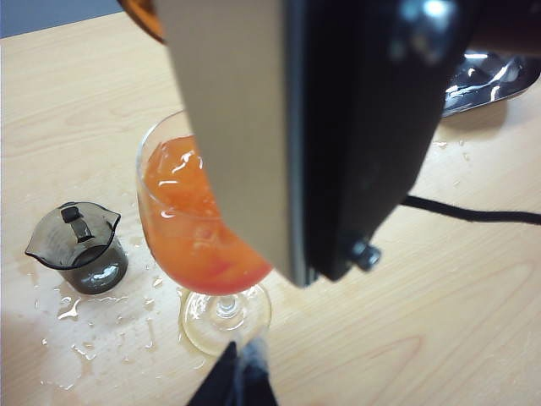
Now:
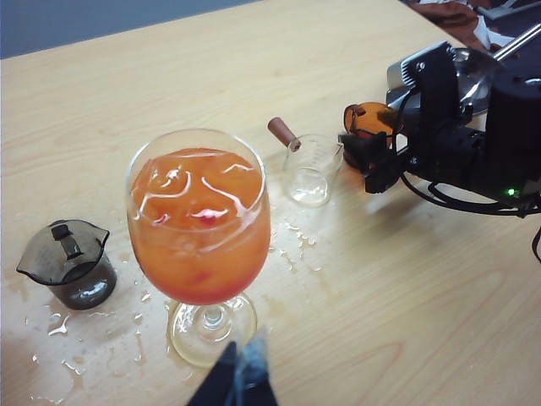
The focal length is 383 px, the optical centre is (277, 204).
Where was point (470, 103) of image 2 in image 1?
[497, 86]
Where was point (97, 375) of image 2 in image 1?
[108, 361]
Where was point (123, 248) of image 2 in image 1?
[135, 232]
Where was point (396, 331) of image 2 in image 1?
[417, 324]
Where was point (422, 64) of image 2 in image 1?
moved
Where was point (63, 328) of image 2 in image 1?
[74, 312]
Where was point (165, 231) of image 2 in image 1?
[177, 216]
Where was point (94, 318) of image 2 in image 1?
[105, 303]
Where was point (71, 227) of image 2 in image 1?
[81, 210]
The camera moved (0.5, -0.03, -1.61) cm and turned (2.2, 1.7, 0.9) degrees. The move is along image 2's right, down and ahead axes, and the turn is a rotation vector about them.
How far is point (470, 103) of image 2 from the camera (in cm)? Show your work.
In image 1: (497, 86)
Lens distortion: small
With the camera's turn undone = (497, 86) rotated by (-2.2, -1.7, -0.9) degrees = (478, 100)
Disparity in x = 478 - 470 = 8 px, too small to triangulate
Depth by eye ≈ 53.6 cm
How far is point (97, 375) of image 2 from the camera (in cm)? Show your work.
In image 1: (108, 361)
Lens distortion: small
With the camera's turn undone = (108, 361) rotated by (-2.2, -1.7, -0.9) degrees = (94, 384)
Disparity in y = 384 - 375 = 9 px, too small to triangulate
Depth by eye ≈ 30.7 cm
